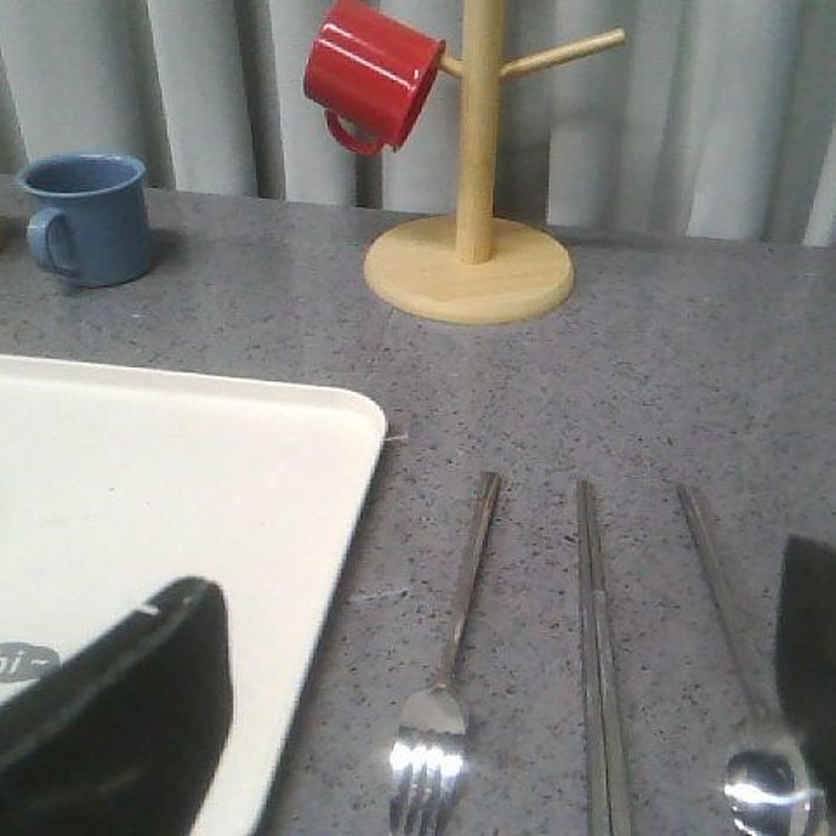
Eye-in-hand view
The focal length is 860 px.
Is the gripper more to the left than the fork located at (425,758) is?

nope

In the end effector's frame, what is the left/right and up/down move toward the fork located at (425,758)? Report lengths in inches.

left by 1.1 inches, down by 6.1 inches

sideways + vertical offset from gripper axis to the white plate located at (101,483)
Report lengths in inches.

left by 7.5 inches, down by 4.4 inches

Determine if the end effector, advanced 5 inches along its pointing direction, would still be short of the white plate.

yep

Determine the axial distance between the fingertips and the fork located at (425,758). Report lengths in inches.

approx. 5.6 inches

